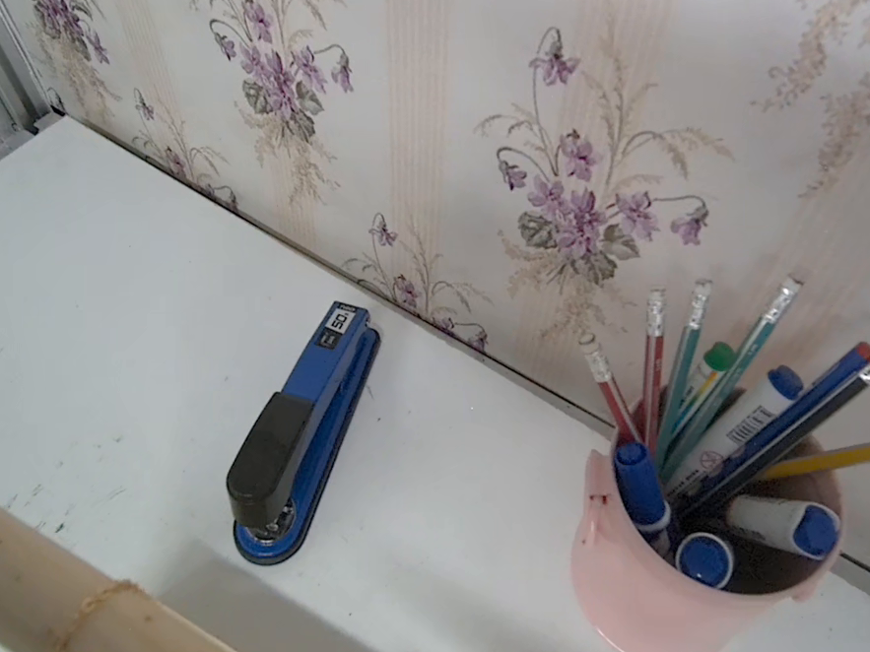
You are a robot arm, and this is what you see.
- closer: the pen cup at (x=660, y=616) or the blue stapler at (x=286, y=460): pen cup
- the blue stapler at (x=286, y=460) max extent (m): 0.152
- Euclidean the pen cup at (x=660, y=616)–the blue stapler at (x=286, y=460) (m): 0.191
